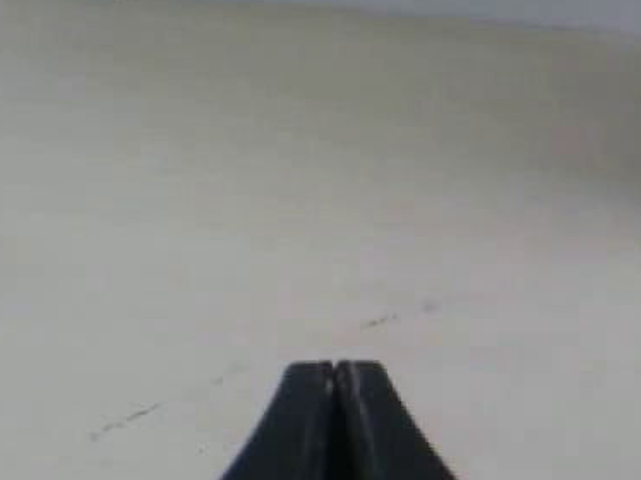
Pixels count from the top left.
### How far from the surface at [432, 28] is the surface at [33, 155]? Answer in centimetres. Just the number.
32.1

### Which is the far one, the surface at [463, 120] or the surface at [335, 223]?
surface at [463, 120]

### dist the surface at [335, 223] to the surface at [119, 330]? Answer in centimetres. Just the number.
12.8

